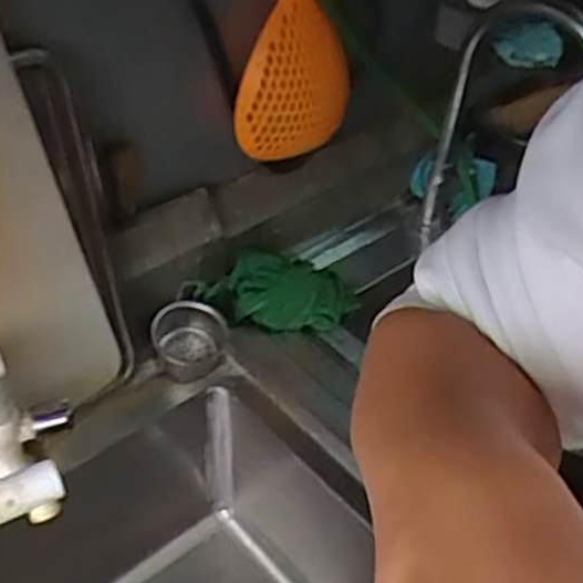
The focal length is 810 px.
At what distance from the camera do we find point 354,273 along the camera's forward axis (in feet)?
3.198

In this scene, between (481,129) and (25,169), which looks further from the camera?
(481,129)

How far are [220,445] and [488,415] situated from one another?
0.651 metres

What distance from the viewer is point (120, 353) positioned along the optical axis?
798 millimetres

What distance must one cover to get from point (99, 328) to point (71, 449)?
0.115 meters

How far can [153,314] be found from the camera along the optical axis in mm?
833

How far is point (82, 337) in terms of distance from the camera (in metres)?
0.758

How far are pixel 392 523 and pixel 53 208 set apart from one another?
1.521 feet

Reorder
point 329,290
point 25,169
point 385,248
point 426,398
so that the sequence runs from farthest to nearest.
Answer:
1. point 385,248
2. point 329,290
3. point 25,169
4. point 426,398

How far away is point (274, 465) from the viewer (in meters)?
0.982

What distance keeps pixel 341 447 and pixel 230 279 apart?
22.2cm

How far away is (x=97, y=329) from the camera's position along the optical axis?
0.765m

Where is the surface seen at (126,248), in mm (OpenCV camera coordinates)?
(-159, -42, 780)

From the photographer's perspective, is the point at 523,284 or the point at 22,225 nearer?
the point at 523,284

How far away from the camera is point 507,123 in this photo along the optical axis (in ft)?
3.411

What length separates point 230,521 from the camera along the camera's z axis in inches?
38.38

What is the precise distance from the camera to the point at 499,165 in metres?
1.057

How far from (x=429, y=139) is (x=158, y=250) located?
418mm

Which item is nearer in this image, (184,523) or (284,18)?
(284,18)

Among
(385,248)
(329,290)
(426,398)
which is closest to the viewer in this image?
(426,398)

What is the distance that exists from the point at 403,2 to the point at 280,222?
275 mm

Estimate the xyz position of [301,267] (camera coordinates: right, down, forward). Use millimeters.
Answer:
(11, -28, 937)

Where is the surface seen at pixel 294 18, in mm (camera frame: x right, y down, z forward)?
(3, -252, 749)
